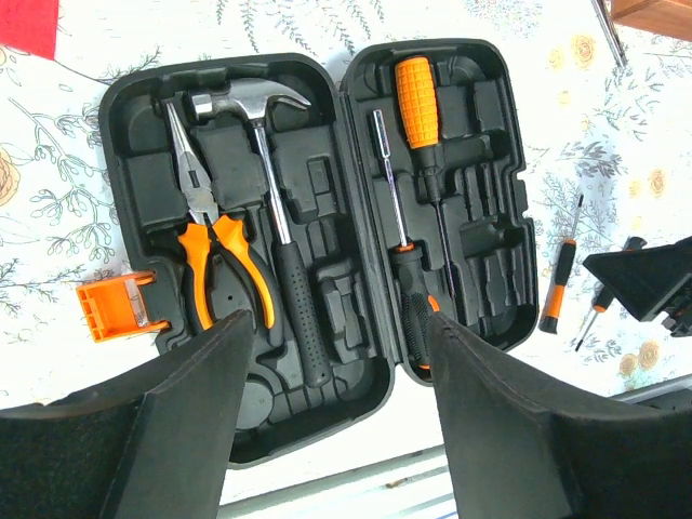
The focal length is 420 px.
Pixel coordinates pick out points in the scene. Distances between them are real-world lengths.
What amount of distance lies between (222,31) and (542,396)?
289 millimetres

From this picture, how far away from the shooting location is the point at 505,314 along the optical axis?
14.54 inches

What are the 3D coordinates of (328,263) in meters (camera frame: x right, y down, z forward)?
(-0.014, -0.002, 0.299)

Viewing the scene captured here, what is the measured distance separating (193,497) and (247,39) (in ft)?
0.911

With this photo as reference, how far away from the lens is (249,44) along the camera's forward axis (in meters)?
0.279

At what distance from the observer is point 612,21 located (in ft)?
1.363

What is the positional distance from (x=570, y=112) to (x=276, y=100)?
0.301m

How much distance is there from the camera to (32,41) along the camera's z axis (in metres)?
0.230

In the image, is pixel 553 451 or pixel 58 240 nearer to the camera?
pixel 553 451

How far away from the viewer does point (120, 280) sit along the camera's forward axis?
24.8 cm

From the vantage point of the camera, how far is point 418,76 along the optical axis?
0.298 meters

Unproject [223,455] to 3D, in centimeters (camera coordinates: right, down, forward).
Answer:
(-3.5, 5.2, 11.5)

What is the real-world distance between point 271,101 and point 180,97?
0.055 m

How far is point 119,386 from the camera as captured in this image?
80mm

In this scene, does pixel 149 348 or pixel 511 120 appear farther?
pixel 511 120

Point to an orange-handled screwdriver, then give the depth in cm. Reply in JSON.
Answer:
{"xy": [417, 103], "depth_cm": 30.0}

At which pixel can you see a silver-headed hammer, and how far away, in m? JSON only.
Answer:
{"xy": [275, 196], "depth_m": 0.271}

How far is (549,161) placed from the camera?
15.77 inches

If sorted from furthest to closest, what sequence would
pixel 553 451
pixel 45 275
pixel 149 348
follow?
1. pixel 149 348
2. pixel 45 275
3. pixel 553 451
